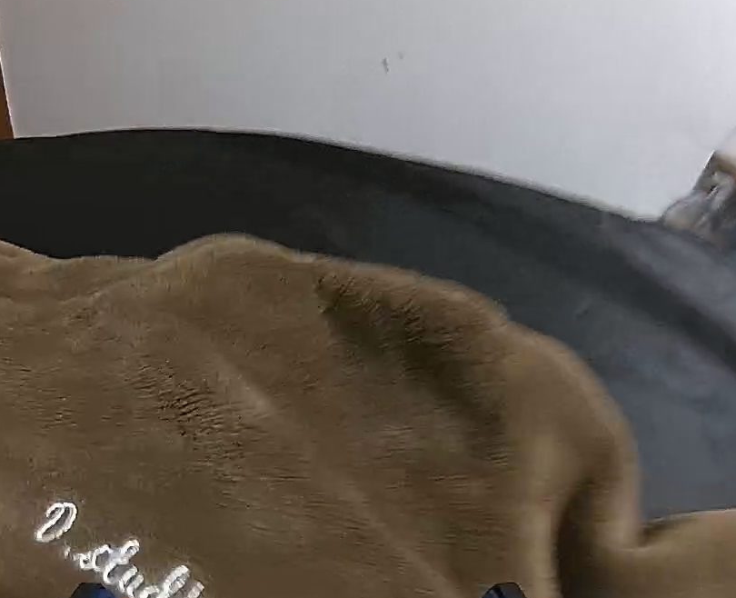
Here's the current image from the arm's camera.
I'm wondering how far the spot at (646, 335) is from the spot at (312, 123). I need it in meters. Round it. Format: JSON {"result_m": 1.4}
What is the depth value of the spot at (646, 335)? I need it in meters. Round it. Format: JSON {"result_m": 0.3}
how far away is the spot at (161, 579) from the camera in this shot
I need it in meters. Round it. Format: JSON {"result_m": 0.1}
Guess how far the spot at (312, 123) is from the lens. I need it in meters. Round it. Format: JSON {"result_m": 1.6}
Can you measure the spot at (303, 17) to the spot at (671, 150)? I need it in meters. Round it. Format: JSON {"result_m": 1.1}
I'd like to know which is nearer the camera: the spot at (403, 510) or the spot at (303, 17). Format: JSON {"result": "spot at (403, 510)"}
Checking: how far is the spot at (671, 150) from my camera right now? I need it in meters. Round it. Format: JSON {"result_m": 1.4}
